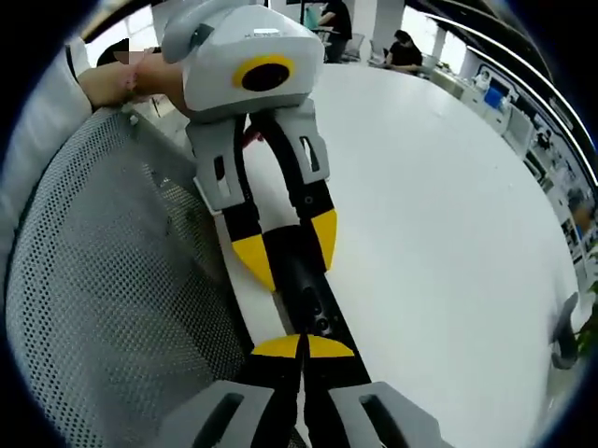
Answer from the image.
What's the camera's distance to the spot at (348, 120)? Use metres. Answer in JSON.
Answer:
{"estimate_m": 0.286}
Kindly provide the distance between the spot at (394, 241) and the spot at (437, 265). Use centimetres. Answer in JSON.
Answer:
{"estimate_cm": 5.6}
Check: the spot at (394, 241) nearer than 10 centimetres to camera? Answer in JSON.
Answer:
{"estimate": false}
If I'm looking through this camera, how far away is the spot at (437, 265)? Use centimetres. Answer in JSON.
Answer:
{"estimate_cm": 16.7}
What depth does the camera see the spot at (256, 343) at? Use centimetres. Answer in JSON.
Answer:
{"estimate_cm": 13.5}
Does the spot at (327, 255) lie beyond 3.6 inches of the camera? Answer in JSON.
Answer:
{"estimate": true}
